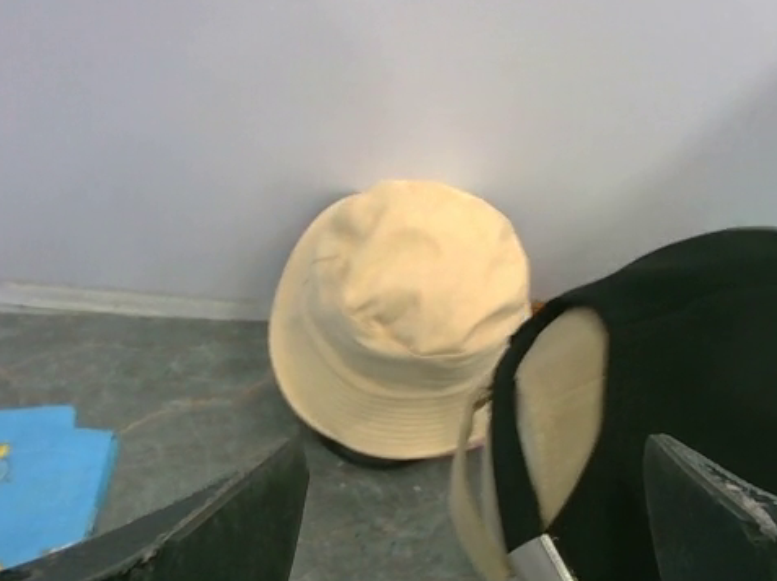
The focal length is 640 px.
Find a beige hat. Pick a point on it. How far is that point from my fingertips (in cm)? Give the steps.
Where the fingertips would meet: pixel (472, 449), depth ≈ 14.9 cm
Beige hat: pixel (401, 301), depth ≈ 46.1 cm
Ahead = object depth - fingertip depth = 46.1 - 14.9 = 31.2 cm
Right of the fingertips ≈ -5.6 cm
Down from the fingertips ≈ -6.6 cm
Total distance = √(ahead² + right² + down²) = √(31.2² + (-5.6)² + (-6.6)²) = 32.4 cm
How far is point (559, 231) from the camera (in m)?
0.727
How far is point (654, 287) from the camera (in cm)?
19.3
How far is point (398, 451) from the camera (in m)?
0.566
